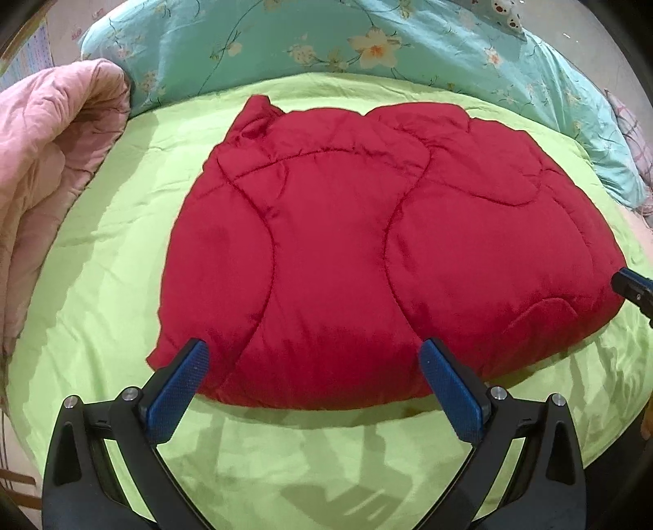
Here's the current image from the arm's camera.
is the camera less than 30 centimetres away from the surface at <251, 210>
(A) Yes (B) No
A
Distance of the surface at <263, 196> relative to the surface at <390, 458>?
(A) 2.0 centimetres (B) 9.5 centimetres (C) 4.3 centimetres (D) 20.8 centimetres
D
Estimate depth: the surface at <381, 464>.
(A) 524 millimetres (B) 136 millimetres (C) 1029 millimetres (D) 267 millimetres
B
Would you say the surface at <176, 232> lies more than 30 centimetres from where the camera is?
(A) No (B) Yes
A
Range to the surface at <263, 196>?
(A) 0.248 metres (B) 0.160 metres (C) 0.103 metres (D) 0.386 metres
B
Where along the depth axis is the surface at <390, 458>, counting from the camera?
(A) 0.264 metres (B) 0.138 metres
B
